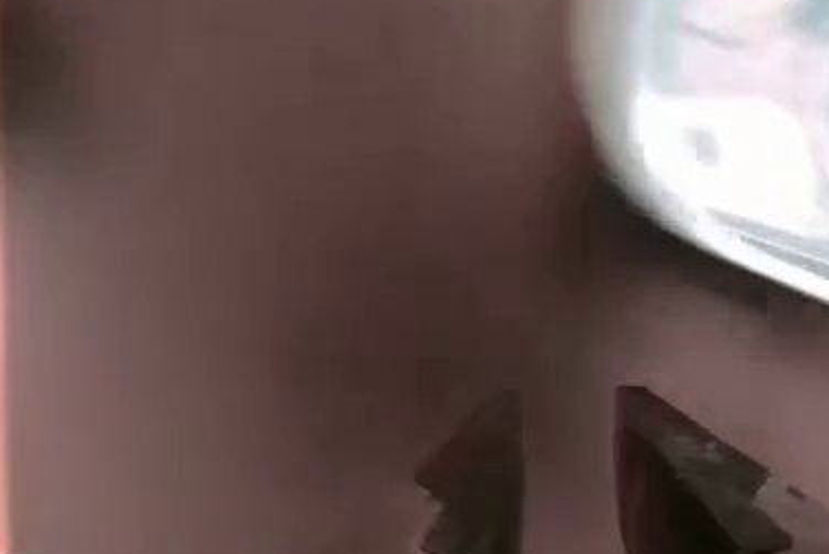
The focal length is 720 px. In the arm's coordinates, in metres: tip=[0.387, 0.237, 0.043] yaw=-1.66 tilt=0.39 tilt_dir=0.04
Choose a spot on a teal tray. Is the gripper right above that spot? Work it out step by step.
Teal tray: pixel (772, 60)
Where the gripper would land: (555, 392)
Gap right in the image ≈ 0.043 m
Gap up in the image ≈ 0.067 m
Image right, in the arm's axes = (cos(yaw), sin(yaw)) = (cos(-1.66), sin(-1.66)) = (-0.089, -0.996)
Image up, in the arm's axes = (-sin(yaw), cos(yaw)) = (0.996, -0.089)
Move = gap right * image right + gap up * image up = 0.043 * (-0.089, -0.996) + 0.067 * (0.996, -0.089) = (0.063, -0.049) m
New position = tip + move = (0.387, 0.237) + (0.063, -0.049) = (0.450, 0.188) m
Length of the move = sqrt(0.063^2 + (-0.049)^2) = 0.080 m
Lined up (within 0.02 m)? 0.080 >= 0.02, so no
